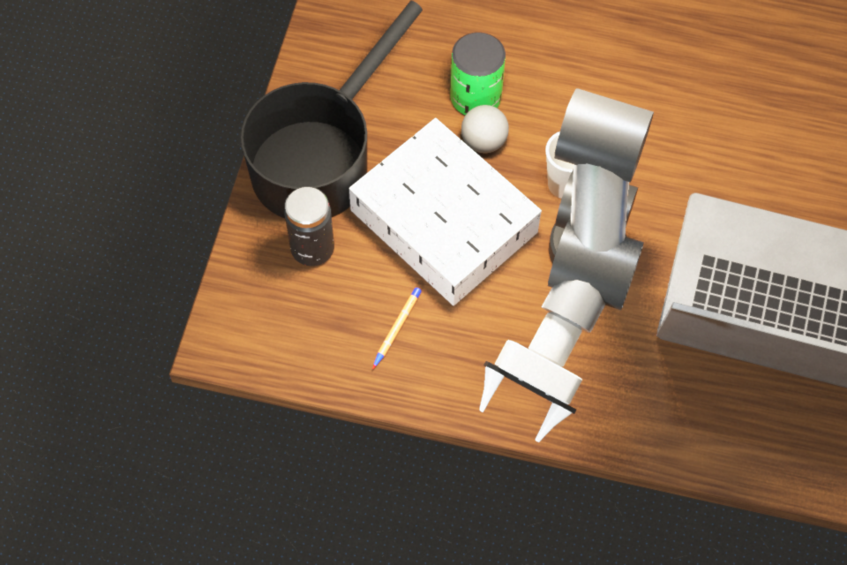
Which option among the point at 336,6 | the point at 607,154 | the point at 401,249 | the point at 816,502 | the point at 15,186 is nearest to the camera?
the point at 607,154

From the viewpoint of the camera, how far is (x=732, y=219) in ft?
6.393

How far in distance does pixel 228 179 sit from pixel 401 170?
1196mm

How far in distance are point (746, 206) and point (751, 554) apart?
97.3 centimetres

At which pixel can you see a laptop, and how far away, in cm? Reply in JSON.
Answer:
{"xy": [760, 288], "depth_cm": 190.0}

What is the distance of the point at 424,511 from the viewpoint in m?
2.721

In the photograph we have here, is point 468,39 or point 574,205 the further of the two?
point 468,39

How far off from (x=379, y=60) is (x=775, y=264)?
1.989 ft

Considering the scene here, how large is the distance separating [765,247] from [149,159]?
1.573 m

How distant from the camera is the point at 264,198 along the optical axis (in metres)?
1.942

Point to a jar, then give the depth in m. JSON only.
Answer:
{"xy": [309, 226], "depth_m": 1.826}

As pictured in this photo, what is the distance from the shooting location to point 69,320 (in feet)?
9.510

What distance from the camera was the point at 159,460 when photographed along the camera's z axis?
2.765 meters

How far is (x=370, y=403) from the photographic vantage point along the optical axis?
72.34 inches

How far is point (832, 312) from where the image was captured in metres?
1.886

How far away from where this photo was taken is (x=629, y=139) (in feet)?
4.863

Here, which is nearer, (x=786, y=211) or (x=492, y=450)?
(x=492, y=450)

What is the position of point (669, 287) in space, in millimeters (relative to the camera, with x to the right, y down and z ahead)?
(329, 7, 1902)

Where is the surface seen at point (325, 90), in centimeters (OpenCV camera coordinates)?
(-13.5, -26.4, 195.2)
